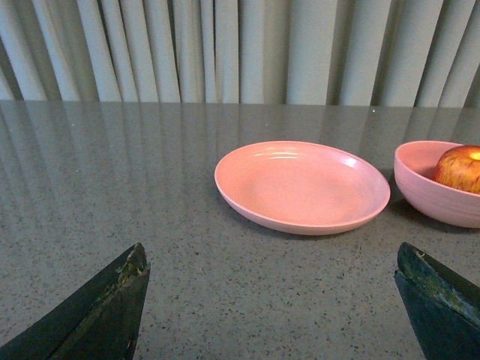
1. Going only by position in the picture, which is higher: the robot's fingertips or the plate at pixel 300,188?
The plate at pixel 300,188.
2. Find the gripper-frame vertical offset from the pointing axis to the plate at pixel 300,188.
11.1 cm down.
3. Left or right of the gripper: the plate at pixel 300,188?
Right.
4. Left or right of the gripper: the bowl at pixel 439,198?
Right.
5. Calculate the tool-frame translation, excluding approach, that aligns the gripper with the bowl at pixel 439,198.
16.9 cm right, then 7.4 cm down.
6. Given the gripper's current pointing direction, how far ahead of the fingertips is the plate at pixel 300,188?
Around 22.5 cm.
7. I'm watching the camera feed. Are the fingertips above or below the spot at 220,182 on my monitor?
Below.
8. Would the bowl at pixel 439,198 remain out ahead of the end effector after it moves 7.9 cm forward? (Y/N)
Y.
